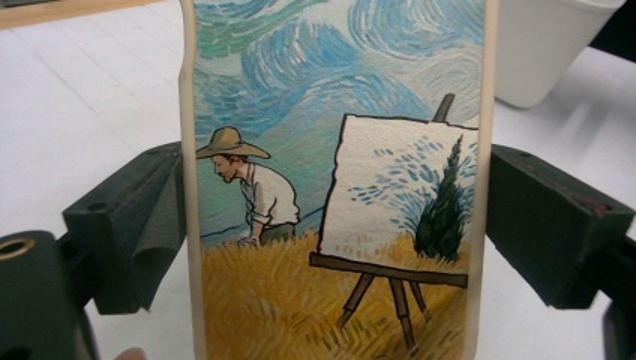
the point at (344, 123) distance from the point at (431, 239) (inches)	1.4
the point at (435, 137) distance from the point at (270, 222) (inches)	1.8
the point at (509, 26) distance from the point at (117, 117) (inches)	12.3
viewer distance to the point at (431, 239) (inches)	3.2
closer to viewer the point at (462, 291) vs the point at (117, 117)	point at (462, 291)
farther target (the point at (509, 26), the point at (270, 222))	point at (509, 26)
